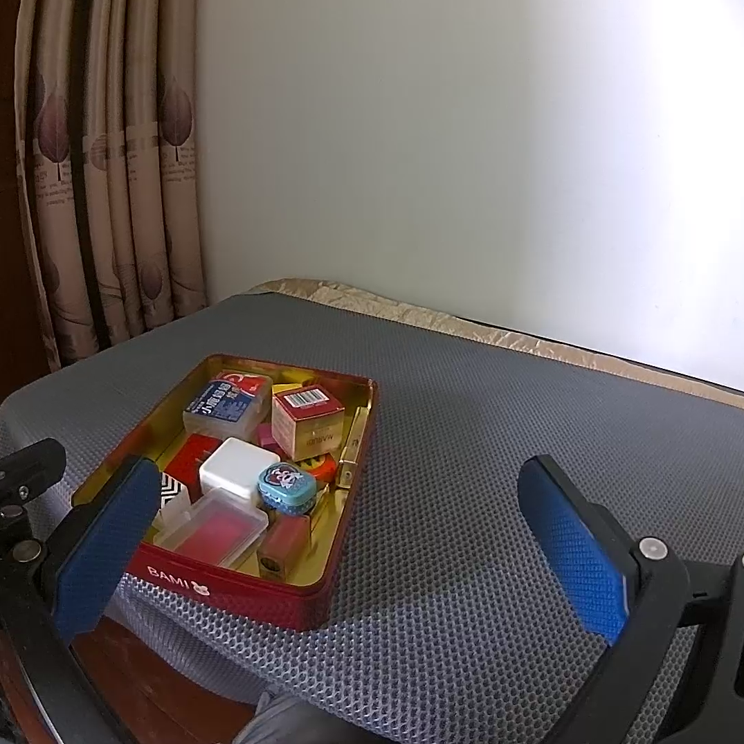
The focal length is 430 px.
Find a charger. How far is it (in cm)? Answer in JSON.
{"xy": [238, 468], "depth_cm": 31.7}
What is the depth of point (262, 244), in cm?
88.4
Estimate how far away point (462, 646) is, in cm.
20.4
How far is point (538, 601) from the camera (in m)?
0.227
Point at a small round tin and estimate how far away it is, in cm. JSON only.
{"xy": [284, 488], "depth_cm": 30.0}
